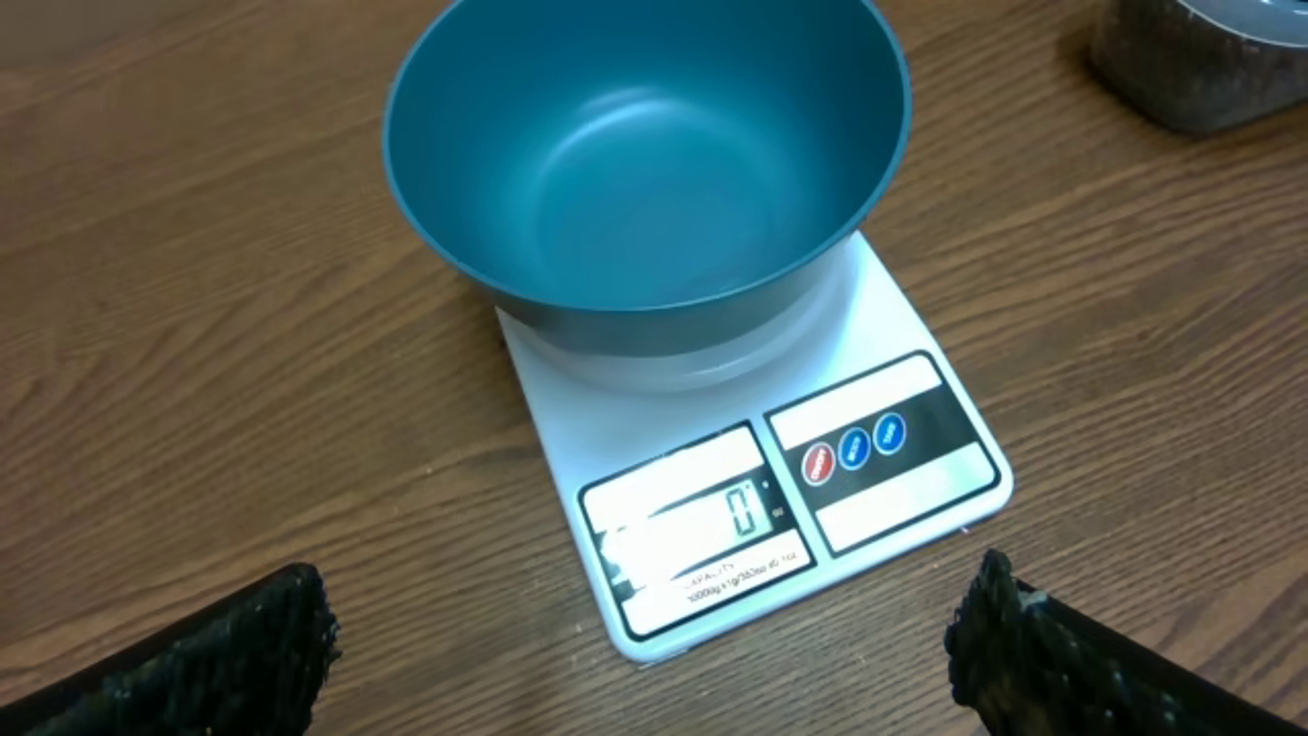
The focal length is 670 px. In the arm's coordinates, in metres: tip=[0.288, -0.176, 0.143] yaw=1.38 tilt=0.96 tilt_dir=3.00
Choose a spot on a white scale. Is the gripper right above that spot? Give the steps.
White scale: pixel (769, 458)
Going straight down, the gripper lands at: (685, 677)
Offset right in the picture: about 0.031 m
Offset up in the picture: about 0.070 m
Picture right, in the arm's axes = (cos(yaw), sin(yaw)) = (cos(1.38), sin(1.38)) = (0.190, 0.982)
Picture up, in the arm's axes = (-sin(yaw), cos(yaw)) = (-0.982, 0.190)
Move = offset right * picture right + offset up * picture up = 0.031 * (0.190, 0.982) + 0.070 * (-0.982, 0.190) = (-0.063, 0.044) m
New position = tip + move = (0.288, -0.176) + (-0.063, 0.044) = (0.225, -0.132) m
Length of the move = sqrt((-0.063)^2 + 0.044^2) = 0.077 m
Lined up (within 0.02 m)? 0.077 >= 0.02, so no
